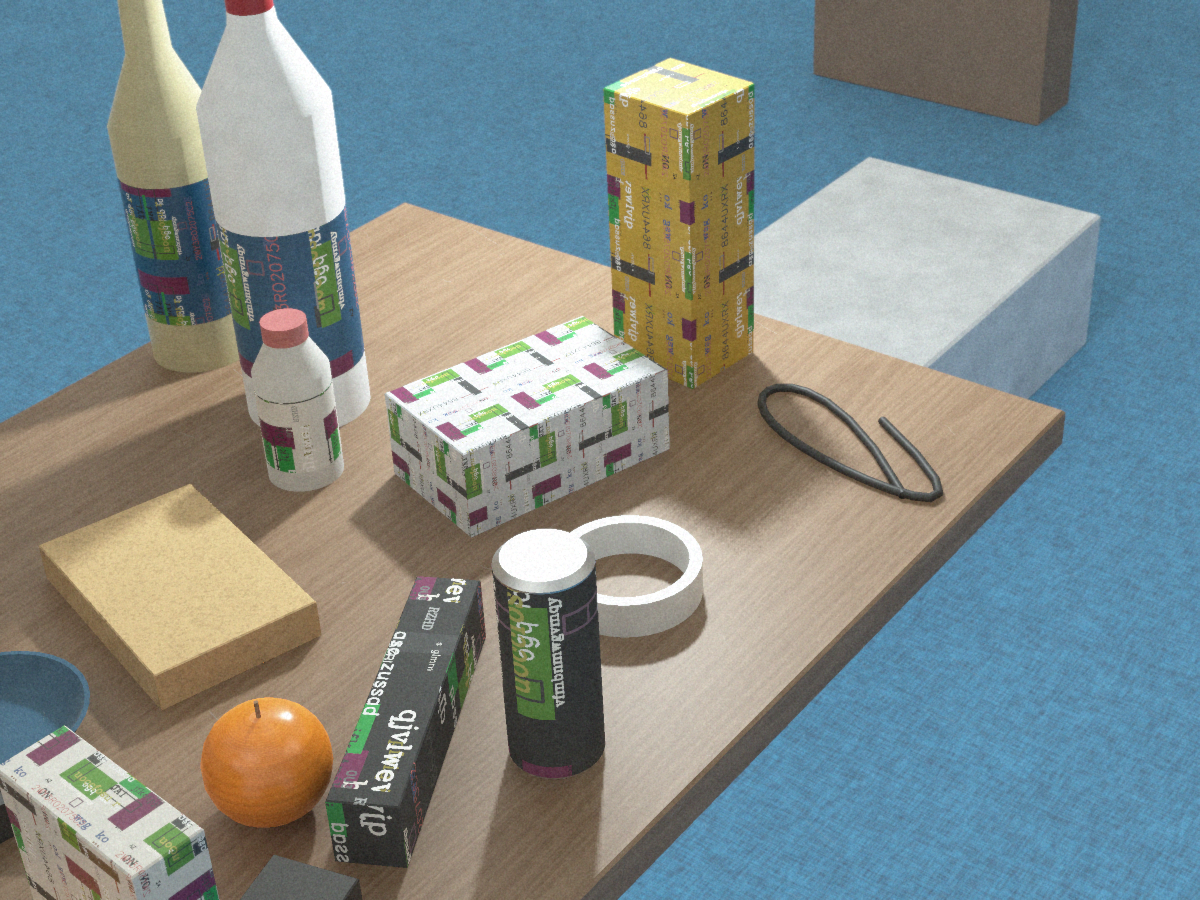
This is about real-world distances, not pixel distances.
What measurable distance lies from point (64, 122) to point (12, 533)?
262.0 centimetres

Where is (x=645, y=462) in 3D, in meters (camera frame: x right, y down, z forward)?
(0.031, 0.008, 1.242)

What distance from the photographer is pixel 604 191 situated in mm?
3262

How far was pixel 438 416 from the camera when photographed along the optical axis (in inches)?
46.45

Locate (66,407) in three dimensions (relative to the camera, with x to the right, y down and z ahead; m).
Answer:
(-0.389, -0.031, 1.335)

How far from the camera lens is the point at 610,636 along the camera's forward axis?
1.087 m

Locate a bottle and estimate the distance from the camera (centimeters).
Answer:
[280,198], 119.1 centimeters

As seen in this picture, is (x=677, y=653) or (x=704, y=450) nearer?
(x=677, y=653)

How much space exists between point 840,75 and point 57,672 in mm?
2833

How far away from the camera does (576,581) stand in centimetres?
91.8

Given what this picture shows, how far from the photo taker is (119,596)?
1097 millimetres

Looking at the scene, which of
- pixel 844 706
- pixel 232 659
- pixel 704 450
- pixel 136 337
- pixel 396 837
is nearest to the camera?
pixel 396 837

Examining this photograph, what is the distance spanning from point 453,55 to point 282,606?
2921mm

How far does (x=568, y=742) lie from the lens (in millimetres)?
969

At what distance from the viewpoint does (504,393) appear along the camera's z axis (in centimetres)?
120.0

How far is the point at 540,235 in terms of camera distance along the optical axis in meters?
3.126

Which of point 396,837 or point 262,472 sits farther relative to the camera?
point 262,472

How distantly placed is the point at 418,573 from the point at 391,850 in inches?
9.87
